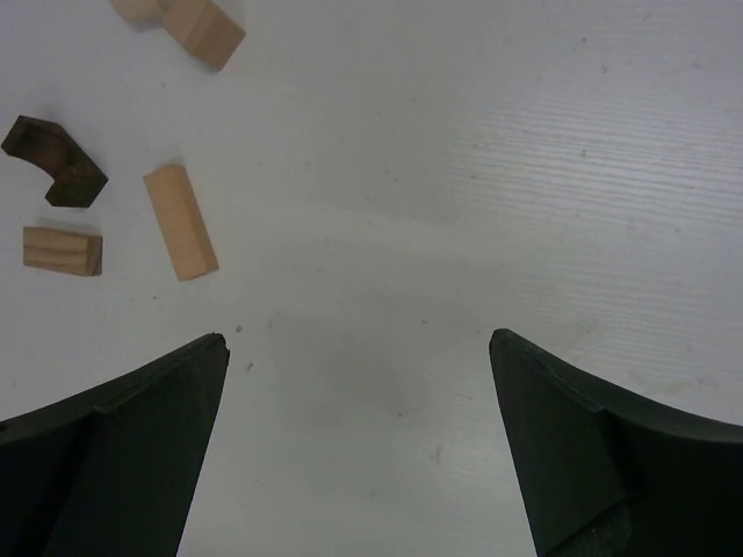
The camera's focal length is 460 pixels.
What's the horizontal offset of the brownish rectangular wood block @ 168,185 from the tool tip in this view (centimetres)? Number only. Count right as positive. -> -12.9
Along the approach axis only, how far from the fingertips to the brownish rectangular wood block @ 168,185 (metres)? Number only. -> 0.162
